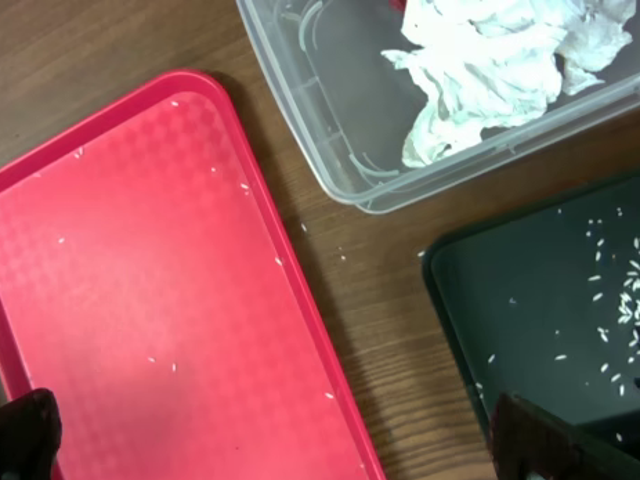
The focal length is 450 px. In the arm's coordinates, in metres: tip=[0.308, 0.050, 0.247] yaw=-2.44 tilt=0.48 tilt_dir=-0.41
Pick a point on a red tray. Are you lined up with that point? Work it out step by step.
Red tray: pixel (149, 317)
Spot straight below the gripper: (351, 293)
Gap right in the picture ≈ -0.171 m
Gap up in the picture ≈ -0.024 m
Picture right, in the arm's axes = (cos(yaw), sin(yaw)) = (cos(-2.44), sin(-2.44)) = (-0.764, -0.645)
Picture up, in the arm's axes = (-sin(yaw), cos(yaw)) = (0.645, -0.764)
Move = gap right · picture right + gap up · picture up = -0.171 · (-0.764, -0.645) + (-0.024) · (0.645, -0.764) = (0.115, 0.129) m
Goal = tip + move = (0.308, 0.050) + (0.115, 0.129) = (0.423, 0.179) m
Length of the move = √(0.115² + 0.129²) = 0.173 m
Lined up (within 0.02 m)? 0.173 ≥ 0.02, so no
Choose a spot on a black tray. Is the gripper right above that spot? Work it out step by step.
Black tray: pixel (509, 269)
Spot straight below the gripper: (351, 293)
Gap right in the picture ≈ 0.112 m
Gap up in the picture ≈ 0.021 m
Picture right, in the arm's axes = (cos(yaw), sin(yaw)) = (cos(-2.44), sin(-2.44)) = (-0.764, -0.645)
Picture up, in the arm's axes = (-sin(yaw), cos(yaw)) = (0.645, -0.764)
Move = gap right · picture right + gap up · picture up = 0.112 · (-0.764, -0.645) + 0.021 · (0.645, -0.764) = (-0.072, -0.088) m
Goal = tip + move = (0.308, 0.050) + (-0.072, -0.088) = (0.236, -0.038) m
Length of the move = √((-0.072)² + (-0.088)²) = 0.114 m
Lined up (within 0.02 m)? 0.114 ≥ 0.02, so no
